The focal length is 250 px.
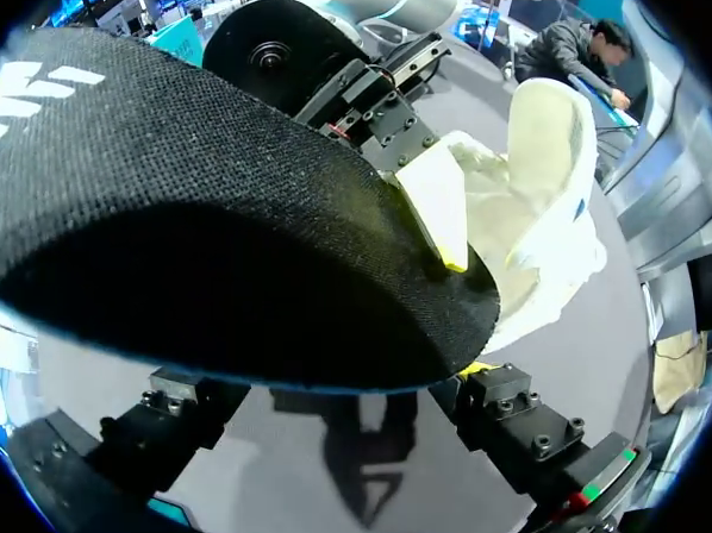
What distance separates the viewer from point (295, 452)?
0.460 feet

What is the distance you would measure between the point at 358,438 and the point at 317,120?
0.20 m

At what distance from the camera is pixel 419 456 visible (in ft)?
0.46

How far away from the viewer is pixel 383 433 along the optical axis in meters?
0.15

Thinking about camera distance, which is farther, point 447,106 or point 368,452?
point 447,106

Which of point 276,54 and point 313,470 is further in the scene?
point 313,470

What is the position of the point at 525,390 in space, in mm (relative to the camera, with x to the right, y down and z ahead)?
(60, 44, 66)

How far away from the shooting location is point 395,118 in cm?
9.3

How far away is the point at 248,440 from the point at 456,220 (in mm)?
194

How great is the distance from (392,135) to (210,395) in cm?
11.8

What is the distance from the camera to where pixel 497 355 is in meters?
0.16

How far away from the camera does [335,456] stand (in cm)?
14.0

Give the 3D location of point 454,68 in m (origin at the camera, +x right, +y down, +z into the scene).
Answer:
(0.173, -0.344, 0.312)

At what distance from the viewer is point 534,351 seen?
6.43 inches

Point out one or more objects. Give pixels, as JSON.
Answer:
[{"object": "heel collar", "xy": [538, 207]}, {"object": "insole", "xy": [194, 218]}]

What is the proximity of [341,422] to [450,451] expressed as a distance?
86 mm

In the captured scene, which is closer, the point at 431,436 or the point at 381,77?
the point at 381,77

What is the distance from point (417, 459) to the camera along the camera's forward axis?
0.14 metres
